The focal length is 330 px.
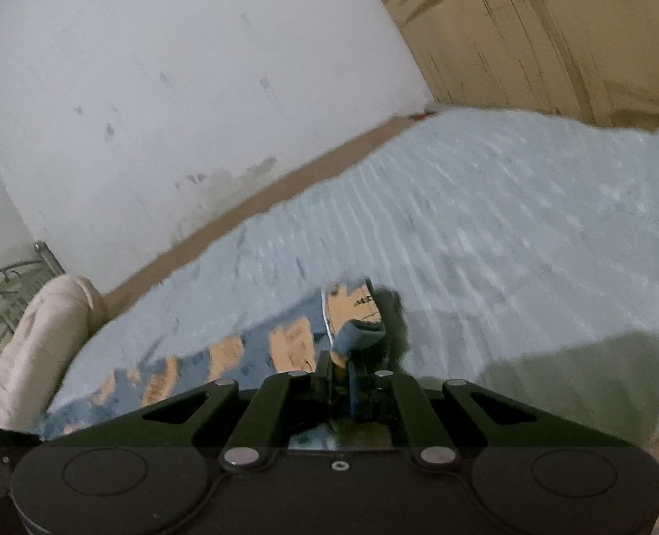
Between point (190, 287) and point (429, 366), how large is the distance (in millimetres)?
481

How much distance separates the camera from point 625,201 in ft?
0.487

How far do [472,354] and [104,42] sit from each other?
1832 mm

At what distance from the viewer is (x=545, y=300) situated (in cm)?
15.1

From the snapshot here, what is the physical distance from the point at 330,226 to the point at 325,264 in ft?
0.288

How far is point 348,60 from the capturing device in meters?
1.163

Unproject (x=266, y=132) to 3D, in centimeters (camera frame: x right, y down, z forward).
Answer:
(-26.8, -56.6, 131.0)

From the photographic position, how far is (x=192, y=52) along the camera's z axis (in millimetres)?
1126

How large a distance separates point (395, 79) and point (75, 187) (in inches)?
65.65

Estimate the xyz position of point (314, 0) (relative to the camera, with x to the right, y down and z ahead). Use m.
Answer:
(-0.072, -1.080, 1.032)

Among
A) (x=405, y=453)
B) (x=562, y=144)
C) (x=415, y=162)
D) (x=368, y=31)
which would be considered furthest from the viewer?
(x=368, y=31)

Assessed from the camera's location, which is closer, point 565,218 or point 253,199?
point 565,218

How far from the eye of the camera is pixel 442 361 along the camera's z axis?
0.167 metres

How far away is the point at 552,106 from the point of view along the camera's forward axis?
1.601 ft

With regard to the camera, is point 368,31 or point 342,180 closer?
point 342,180

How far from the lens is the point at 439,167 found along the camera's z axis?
387 millimetres

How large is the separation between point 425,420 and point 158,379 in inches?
12.71

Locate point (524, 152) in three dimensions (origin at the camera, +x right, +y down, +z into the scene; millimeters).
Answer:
(206, -125, 299)

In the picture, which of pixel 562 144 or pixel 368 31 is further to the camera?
pixel 368 31

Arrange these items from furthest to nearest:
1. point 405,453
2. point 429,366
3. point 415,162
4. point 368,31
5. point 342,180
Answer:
point 368,31 > point 342,180 > point 415,162 > point 429,366 > point 405,453

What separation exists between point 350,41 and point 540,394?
1393 millimetres

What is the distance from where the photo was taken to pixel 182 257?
1160mm

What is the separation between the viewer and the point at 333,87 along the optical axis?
1.218 metres
